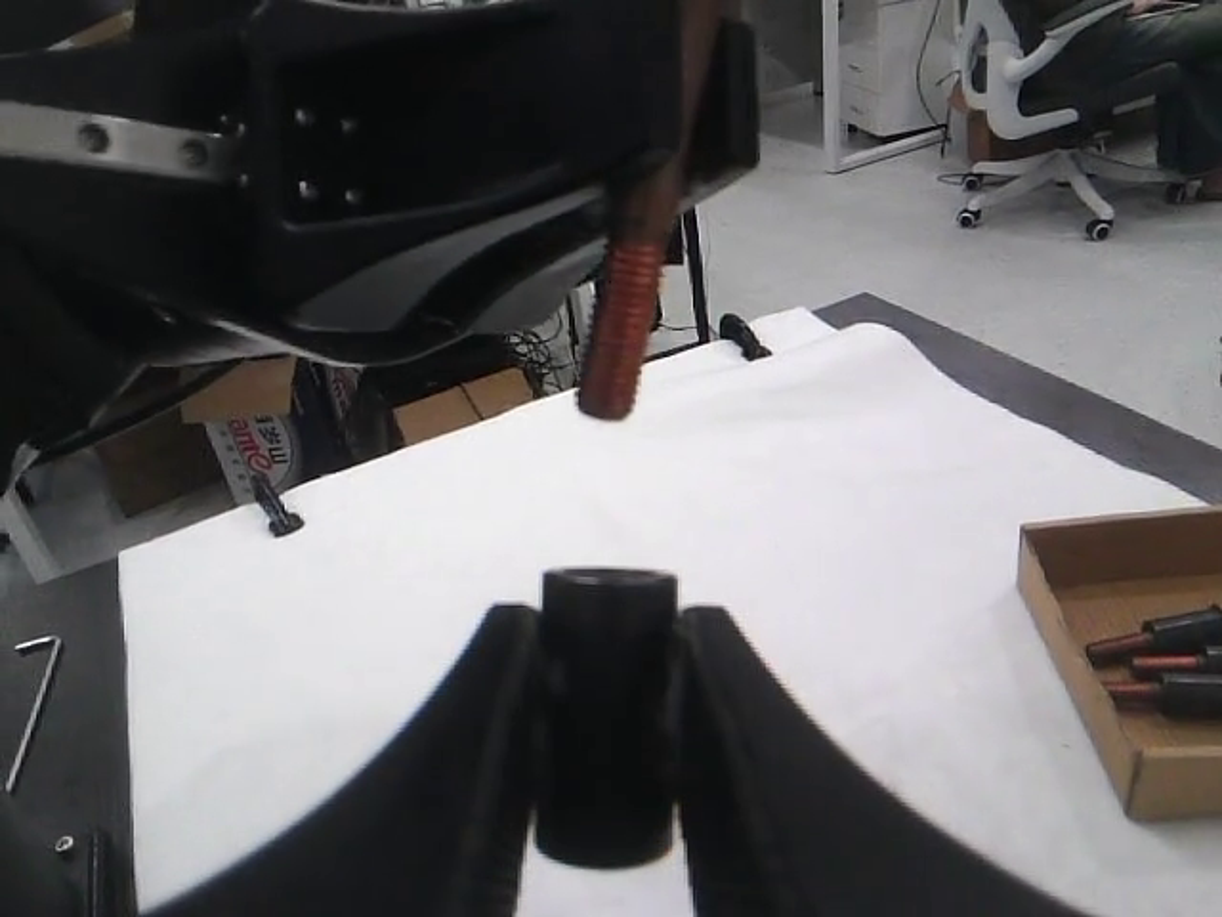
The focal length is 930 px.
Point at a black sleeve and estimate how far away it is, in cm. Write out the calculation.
Pixel: (606, 719)
Opposite edges: (605, 868), (608, 570)
Size in the image = sqrt((608 - 605)^2 + (868 - 570)^2) = 298 px
Actual size: about 3.3 cm
Distance from the camera = focal length * actual size / size in the image = 930 * 3.3 / 298 = 10.3 cm
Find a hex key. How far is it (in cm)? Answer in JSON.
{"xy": [37, 707], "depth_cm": 55.0}
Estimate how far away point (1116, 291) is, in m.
2.545
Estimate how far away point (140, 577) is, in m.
0.651
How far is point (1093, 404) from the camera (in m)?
0.668
